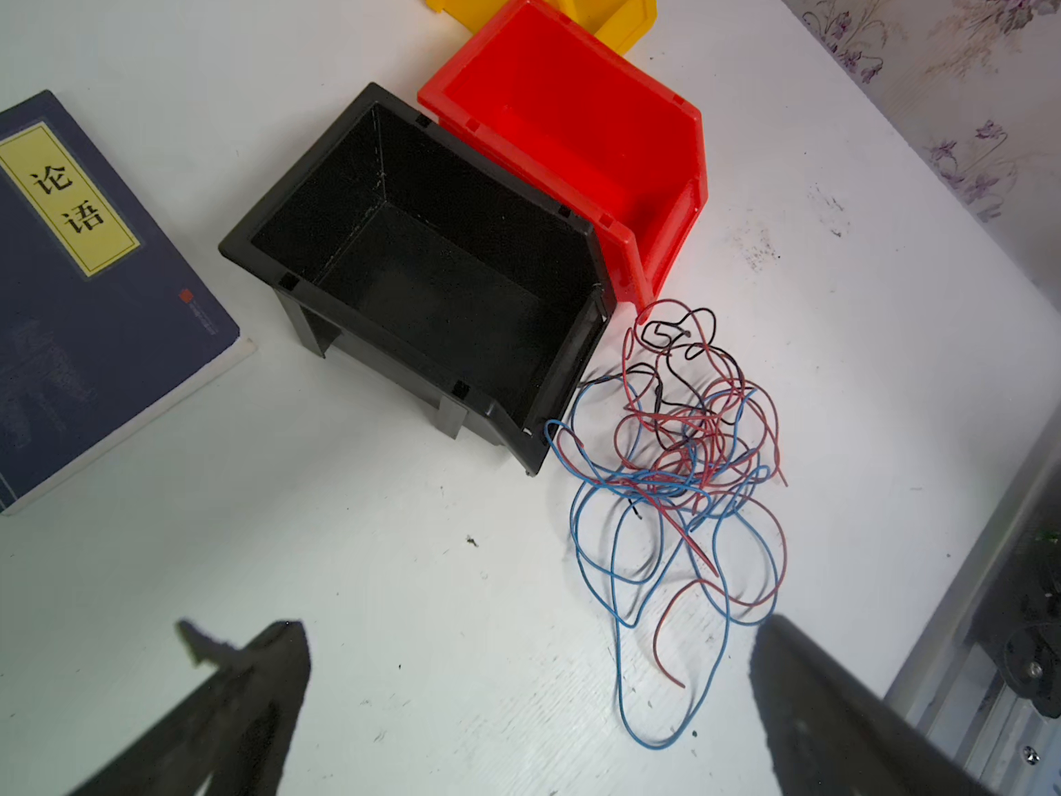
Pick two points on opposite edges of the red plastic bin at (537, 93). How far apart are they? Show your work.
Physical size ≈ 18.2 cm
Opposite edges: (480, 29), (687, 233)
Apparent size = √((687 - 480)² + (233 - 29)²) = 291 px
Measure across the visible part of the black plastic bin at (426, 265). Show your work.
Physical size ≈ 17.9 cm
Opposite edges: (283, 178), (582, 370)
Apparent size = √((582 - 283)² + (370 - 178)²) = 355 px
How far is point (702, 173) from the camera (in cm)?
32.7
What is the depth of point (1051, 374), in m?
0.431
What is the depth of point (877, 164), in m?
0.461
